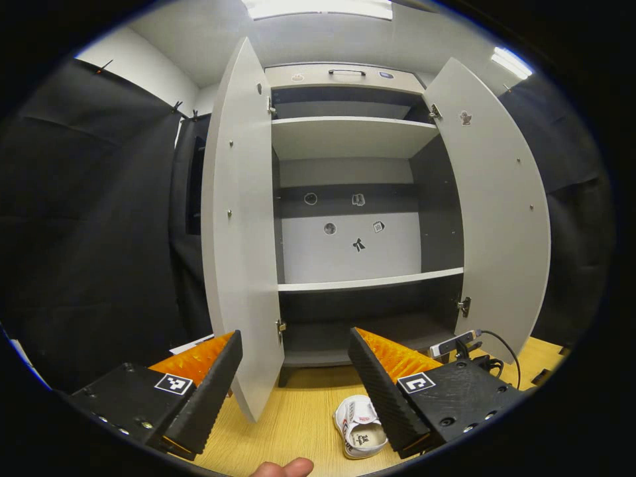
The distance of the point at (368, 174) from the tall grey shoe cabinet at (352, 199) is about 116mm.
From the lens, the point at (201, 313) is about 786mm away.
In this image, the depth of the point at (251, 194) is roughly 290mm.
The estimated distance from the point at (129, 290) to the point at (369, 224) is 912mm.
The point at (201, 313) and the point at (126, 170) are 769mm apart.
distance from the point at (251, 194) to the point at (340, 174) is roughly 451mm
In camera coordinates, the tall grey shoe cabinet at (352, 199) has a depth of 675mm.
The point at (129, 290) appears at a camera distance of 525mm.
